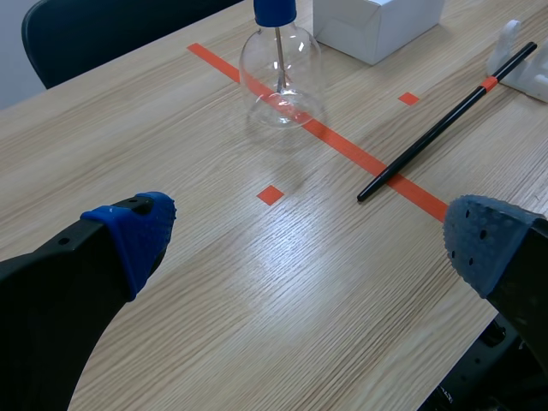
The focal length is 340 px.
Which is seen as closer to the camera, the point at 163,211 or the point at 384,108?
the point at 163,211

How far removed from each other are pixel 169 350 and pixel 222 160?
199 mm

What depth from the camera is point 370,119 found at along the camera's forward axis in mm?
386

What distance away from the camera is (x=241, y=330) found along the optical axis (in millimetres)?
256

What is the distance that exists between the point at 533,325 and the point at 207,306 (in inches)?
8.99

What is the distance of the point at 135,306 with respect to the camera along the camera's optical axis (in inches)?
10.81

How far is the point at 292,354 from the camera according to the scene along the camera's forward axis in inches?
9.52

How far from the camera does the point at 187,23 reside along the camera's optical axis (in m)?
0.60

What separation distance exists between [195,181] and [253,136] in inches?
3.41

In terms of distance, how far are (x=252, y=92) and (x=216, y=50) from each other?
19.8 centimetres

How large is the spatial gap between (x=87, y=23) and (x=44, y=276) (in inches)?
23.84

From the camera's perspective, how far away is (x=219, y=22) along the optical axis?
1.834 ft

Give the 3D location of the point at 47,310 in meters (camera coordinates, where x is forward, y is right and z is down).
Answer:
(0.067, -0.046, 0.020)

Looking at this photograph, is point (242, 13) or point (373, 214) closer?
point (373, 214)

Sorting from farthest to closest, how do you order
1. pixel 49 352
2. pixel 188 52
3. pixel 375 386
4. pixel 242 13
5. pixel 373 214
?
1. pixel 242 13
2. pixel 188 52
3. pixel 373 214
4. pixel 375 386
5. pixel 49 352

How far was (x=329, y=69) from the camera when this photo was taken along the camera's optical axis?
1.482 ft

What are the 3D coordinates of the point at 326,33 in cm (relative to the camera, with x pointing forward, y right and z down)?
(47.5, 7.1, -25.3)

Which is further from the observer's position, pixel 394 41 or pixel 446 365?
pixel 394 41

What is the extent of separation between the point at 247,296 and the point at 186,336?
0.06 m

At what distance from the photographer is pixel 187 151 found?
380 mm

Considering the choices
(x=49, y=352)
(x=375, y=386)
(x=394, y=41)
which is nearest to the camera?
(x=49, y=352)

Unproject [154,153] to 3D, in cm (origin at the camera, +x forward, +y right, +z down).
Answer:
(38.4, -14.0, -6.6)

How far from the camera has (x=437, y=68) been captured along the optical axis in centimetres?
43.3
